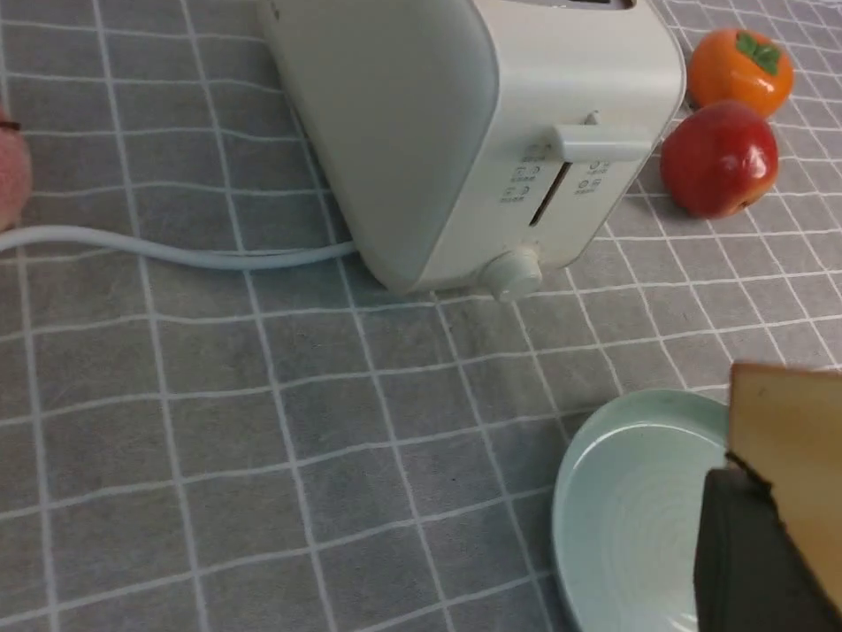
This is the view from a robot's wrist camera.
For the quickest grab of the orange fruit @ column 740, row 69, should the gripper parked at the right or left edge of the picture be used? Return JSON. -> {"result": "right"}
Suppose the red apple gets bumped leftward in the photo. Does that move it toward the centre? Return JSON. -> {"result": "yes"}
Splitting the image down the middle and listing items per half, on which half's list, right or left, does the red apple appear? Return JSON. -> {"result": "right"}
